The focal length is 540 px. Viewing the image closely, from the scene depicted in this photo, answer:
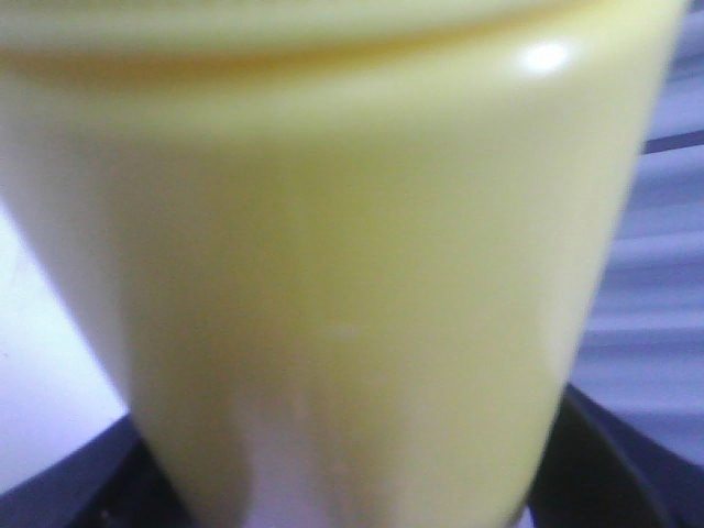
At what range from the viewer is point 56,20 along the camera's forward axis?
0.254ft

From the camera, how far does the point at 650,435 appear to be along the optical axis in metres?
0.898

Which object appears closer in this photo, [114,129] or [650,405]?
[114,129]

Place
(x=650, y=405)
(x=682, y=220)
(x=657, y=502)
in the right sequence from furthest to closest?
(x=650, y=405) > (x=682, y=220) > (x=657, y=502)

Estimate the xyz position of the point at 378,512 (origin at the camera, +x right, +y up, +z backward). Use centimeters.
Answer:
(0.4, -3.8, -7.9)

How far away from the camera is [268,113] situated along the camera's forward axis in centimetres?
7.0

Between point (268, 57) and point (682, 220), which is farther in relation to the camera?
point (682, 220)

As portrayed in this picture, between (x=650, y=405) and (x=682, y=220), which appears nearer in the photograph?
(x=682, y=220)

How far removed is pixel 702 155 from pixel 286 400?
910mm

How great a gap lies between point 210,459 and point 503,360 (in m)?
0.045

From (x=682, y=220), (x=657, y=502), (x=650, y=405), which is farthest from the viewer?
(x=650, y=405)

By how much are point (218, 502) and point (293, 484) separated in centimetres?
1.3

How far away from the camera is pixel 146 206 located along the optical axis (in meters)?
0.071

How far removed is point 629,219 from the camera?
2.839 feet

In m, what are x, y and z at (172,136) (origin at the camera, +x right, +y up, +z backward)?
(-0.023, 0.015, -0.070)

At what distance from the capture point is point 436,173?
0.236ft

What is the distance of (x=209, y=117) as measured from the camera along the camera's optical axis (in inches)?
2.78

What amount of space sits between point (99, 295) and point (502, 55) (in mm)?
67

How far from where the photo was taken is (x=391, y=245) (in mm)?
71

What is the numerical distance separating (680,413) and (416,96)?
3.345 feet

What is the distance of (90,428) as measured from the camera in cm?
23.3

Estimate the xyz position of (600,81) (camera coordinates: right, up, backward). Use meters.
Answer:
(0.038, 0.026, -0.082)
